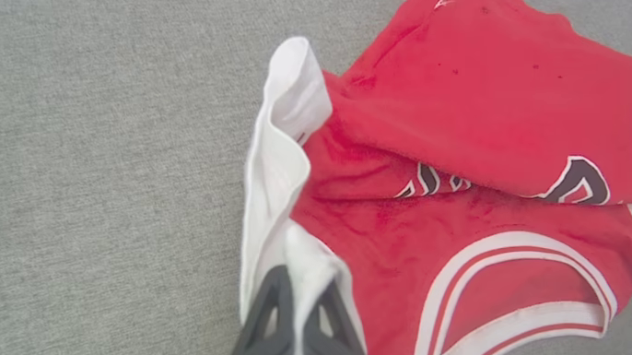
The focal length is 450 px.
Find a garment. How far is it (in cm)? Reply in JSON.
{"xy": [508, 183], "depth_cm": 25.5}
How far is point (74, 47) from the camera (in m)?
0.253
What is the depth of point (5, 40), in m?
0.247
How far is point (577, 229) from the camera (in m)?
0.282
